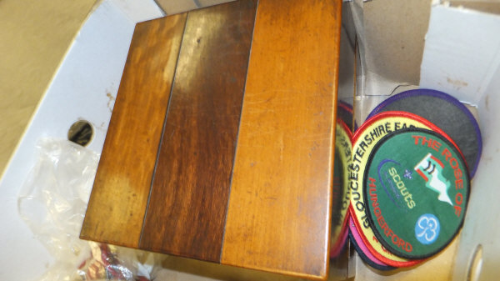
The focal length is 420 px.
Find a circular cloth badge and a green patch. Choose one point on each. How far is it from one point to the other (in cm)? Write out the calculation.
Circular cloth badge: pixel (357, 175), depth ≈ 29.4 cm
Green patch: pixel (415, 192), depth ≈ 27.7 cm
Difference across the image ≈ 3.5 cm
Depth difference = 29.4 - 27.7 = 1.7 cm
Total distance = √(difference across the image² + depth difference²) = √(3.5² + 1.7²) = 3.9 cm
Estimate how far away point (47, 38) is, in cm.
32.1
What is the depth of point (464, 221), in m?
0.277
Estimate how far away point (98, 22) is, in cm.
30.1
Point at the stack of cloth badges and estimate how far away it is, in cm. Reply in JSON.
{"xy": [410, 178], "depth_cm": 27.9}
